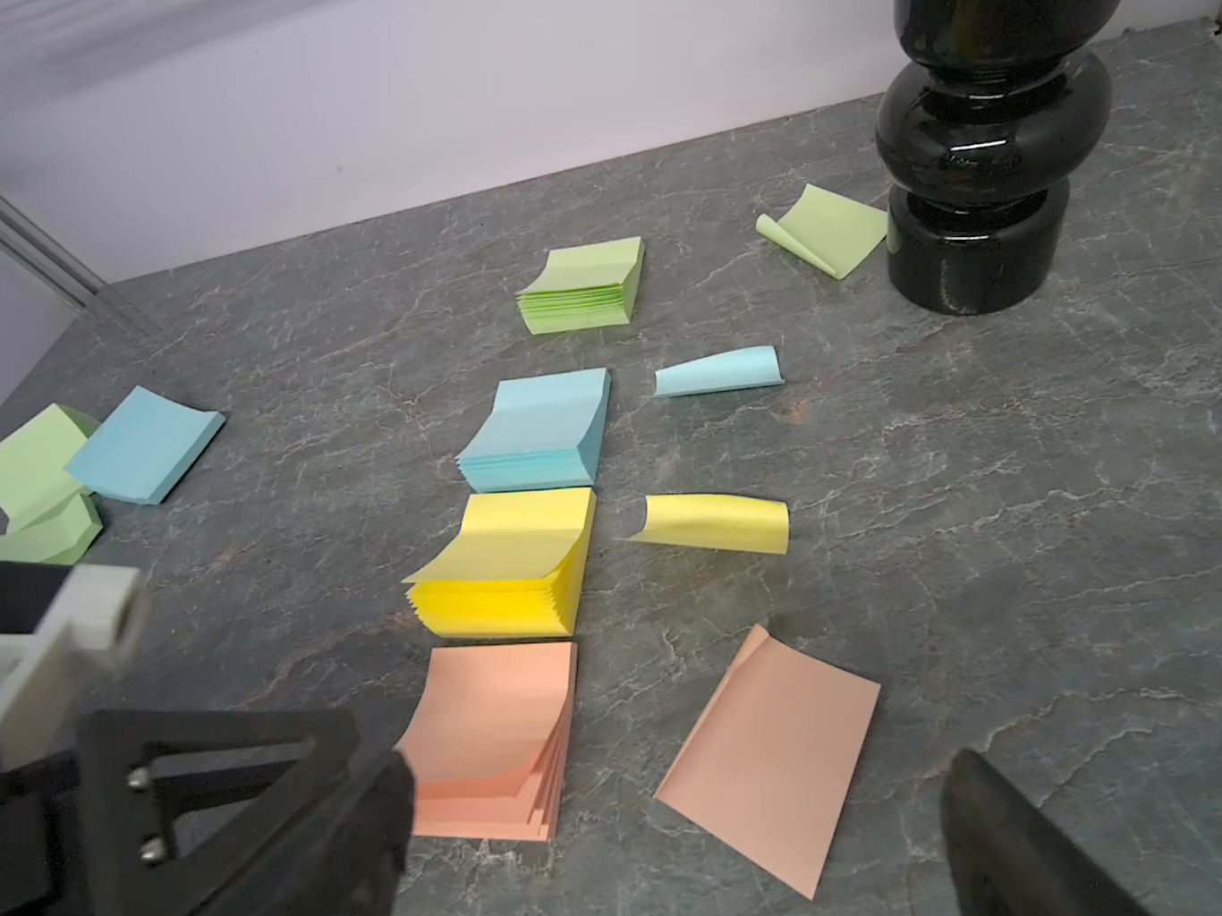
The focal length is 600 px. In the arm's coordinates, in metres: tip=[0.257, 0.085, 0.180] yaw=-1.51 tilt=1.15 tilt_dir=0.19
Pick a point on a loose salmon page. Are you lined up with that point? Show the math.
Loose salmon page: pixel (775, 756)
Spot straight below the gripper: (793, 886)
Gap right in the image ≈ -0.003 m
Gap up in the image ≈ 0.040 m
Image right, in the arm's axes = (cos(yaw), sin(yaw)) = (cos(-1.51), sin(-1.51)) = (0.061, -0.998)
Image up, in the arm's axes = (-sin(yaw), cos(yaw)) = (0.998, 0.061)
Move = gap right * image right + gap up * image up = -0.003 * (0.061, -0.998) + 0.040 * (0.998, 0.061) = (0.040, 0.005) m
Goal = tip + move = (0.257, 0.085) + (0.040, 0.005) = (0.297, 0.090) m
Length of the move = sqrt(0.040^2 + 0.005^2) = 0.040 m
Lined up (within 0.02 m)? 0.040 >= 0.02, so no
